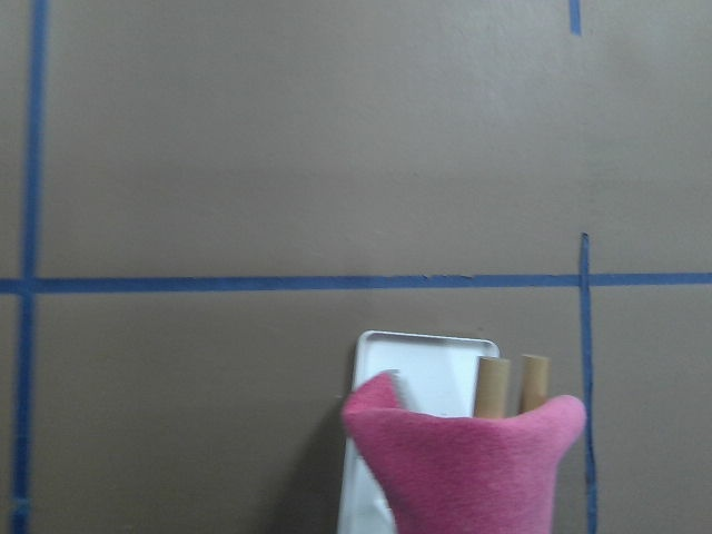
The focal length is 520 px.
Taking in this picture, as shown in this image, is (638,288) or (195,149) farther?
(638,288)

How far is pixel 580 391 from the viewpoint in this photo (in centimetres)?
41.1

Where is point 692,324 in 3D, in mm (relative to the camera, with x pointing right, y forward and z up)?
(286, 440, -46)

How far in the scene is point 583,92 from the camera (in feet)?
1.404

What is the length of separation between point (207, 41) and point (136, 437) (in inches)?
10.72

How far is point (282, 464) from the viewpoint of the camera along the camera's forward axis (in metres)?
0.356

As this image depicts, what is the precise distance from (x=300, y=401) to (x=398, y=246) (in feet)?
0.432

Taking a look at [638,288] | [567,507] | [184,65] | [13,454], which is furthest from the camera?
[638,288]

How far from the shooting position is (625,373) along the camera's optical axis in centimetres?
42.2

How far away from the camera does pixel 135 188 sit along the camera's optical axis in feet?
1.129

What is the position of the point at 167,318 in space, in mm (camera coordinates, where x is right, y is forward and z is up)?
(-126, 344, -32)

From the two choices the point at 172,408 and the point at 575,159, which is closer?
the point at 172,408

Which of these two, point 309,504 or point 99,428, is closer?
point 99,428

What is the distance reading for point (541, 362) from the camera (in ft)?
0.924

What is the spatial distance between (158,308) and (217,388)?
0.218 feet

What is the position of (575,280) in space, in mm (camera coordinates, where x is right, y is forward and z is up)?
(176, 416, -9)

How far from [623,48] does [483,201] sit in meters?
0.192

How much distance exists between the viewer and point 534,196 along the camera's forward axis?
0.412 metres

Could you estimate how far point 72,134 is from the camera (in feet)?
1.107

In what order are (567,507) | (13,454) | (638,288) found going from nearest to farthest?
(13,454), (567,507), (638,288)

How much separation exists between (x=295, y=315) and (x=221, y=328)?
0.051m

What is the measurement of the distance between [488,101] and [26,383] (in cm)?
38.1

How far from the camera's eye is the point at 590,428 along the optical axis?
0.412m
